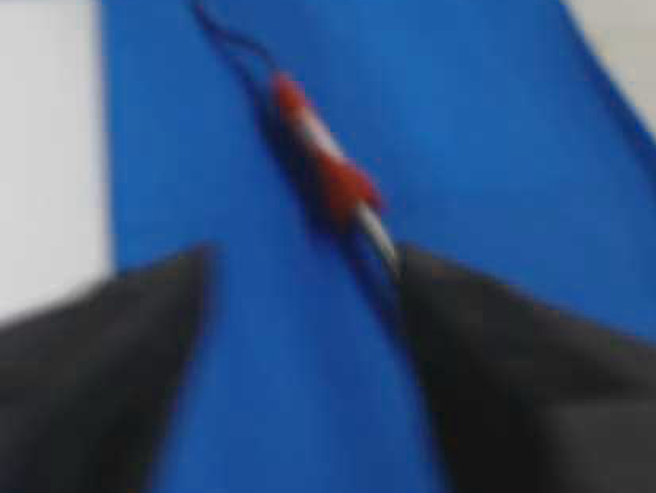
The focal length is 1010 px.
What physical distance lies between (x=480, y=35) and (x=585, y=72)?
7.0cm

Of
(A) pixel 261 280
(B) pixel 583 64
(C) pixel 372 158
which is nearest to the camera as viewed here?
(A) pixel 261 280

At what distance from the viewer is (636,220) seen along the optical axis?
0.508 metres

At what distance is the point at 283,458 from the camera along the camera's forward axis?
1.324ft

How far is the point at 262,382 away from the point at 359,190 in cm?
11.3

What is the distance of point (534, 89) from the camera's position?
1.952ft

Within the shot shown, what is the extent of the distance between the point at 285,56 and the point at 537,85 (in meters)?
0.151

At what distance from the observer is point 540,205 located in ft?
1.681

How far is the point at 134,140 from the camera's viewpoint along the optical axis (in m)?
0.541

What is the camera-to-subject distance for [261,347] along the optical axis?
0.440m

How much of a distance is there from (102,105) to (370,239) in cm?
18.8

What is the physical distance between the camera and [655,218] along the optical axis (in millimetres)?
511

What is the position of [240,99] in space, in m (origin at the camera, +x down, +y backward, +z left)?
(-0.084, -0.576, 0.050)

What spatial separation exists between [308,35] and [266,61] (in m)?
0.048

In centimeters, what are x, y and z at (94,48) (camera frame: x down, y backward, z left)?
(-12.0, -60.4, 14.1)

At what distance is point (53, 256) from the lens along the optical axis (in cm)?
47.0

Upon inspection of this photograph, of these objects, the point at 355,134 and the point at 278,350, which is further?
the point at 355,134

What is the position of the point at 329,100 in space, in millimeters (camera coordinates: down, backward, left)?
(-83, -575, -1)

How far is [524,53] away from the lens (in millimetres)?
627

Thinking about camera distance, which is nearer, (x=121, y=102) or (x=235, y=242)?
(x=235, y=242)

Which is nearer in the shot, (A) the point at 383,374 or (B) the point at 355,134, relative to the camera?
(A) the point at 383,374

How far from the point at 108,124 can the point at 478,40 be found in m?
0.239

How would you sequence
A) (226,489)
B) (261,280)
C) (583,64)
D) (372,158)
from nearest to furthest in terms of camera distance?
(226,489) → (261,280) → (372,158) → (583,64)
